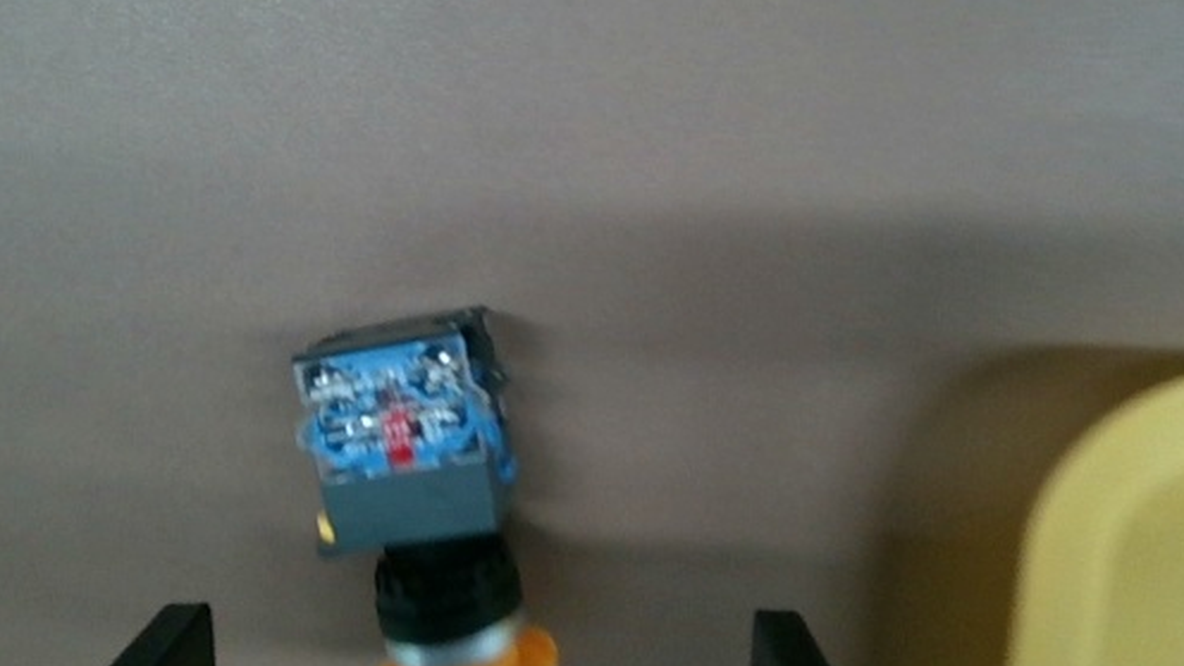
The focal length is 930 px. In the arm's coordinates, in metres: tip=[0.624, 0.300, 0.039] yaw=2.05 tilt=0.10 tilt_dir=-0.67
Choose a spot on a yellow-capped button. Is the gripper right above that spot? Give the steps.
Yellow-capped button: pixel (411, 500)
Spot straight below the gripper: (505, 591)
Offset right in the image ≈ -0.016 m
Offset up in the image ≈ 0.022 m
Image right, in the arm's axes = (cos(yaw), sin(yaw)) = (cos(2.05), sin(2.05)) = (-0.461, 0.887)
Image up, in the arm's axes = (-sin(yaw), cos(yaw)) = (-0.887, -0.461)
Move = offset right × image right + offset up × image up = -0.016 × (-0.461, 0.887) + 0.022 × (-0.887, -0.461) = (-0.012, -0.024) m
New position = tip + move = (0.624, 0.300) + (-0.012, -0.024) = (0.612, 0.276) m
Length of the move = √((-0.012)² + (-0.024)²) = 0.027 m
Lined up (within 0.02 m)? 0.027 ≥ 0.02, so no
